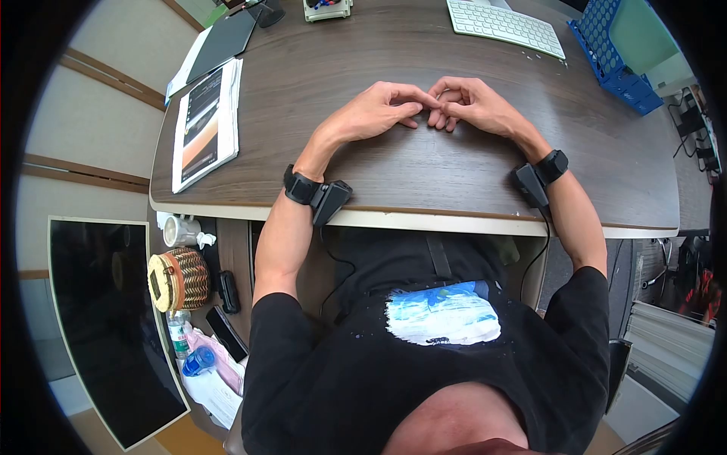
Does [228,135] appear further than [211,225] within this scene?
No

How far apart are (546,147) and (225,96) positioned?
24.67 inches

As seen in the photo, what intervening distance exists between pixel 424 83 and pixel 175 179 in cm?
59.0

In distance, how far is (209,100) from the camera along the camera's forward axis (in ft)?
1.307

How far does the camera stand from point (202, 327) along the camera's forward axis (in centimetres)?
52.3

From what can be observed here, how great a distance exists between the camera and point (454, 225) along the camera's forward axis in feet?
1.084

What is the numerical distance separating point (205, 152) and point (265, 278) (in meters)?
0.317

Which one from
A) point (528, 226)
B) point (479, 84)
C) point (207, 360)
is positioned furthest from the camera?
point (207, 360)

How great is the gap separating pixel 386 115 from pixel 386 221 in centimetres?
15.5

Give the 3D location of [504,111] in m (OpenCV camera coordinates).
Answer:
(0.178, -0.162, 0.246)

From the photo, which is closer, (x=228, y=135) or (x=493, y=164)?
(x=493, y=164)

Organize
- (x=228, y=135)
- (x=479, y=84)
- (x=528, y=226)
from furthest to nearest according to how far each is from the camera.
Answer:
(x=228, y=135), (x=528, y=226), (x=479, y=84)

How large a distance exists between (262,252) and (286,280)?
0.058 metres

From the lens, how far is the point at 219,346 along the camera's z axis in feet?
1.693

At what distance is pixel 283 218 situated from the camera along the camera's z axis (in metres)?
0.302

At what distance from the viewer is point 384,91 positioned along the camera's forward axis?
264 millimetres

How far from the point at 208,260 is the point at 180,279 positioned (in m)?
0.118

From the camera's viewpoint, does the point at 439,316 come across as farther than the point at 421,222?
No

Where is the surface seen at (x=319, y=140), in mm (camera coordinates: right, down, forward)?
(-65, -113, 269)

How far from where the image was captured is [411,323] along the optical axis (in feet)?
0.961

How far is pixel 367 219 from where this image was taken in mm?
353

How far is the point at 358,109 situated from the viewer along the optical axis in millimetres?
262

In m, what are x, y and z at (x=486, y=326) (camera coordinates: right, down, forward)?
(0.148, 0.122, 0.257)
